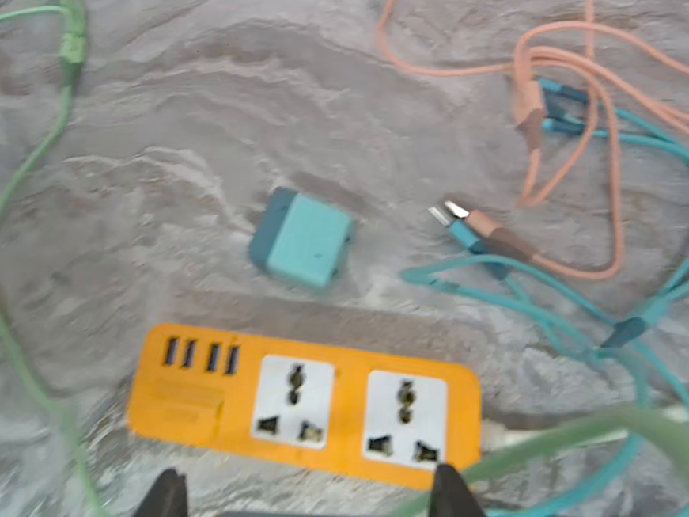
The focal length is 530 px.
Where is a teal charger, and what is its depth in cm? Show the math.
Position in the image: (304, 230)
Edge pixels: (260, 222), (342, 258)
Size in pixels = sqrt((342 - 260)^2 + (258 - 222)^2) = 90 px
Real size: about 4.7 cm
Distance from the camera = focal length * real size / size in pixels = 530 * 4.7 / 90 = 27.7 cm
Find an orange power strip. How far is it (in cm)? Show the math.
Position in the image: (368, 415)
Edge pixels: (134, 381), (480, 432)
Size in pixels = sqrt((480 - 134)^2 + (432 - 381)^2) = 350 px
Real size: about 16.1 cm
Distance from the camera = focal length * real size / size in pixels = 530 * 16.1 / 350 = 24.4 cm
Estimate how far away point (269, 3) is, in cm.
38.4
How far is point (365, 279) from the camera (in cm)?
29.1
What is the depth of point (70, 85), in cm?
37.9
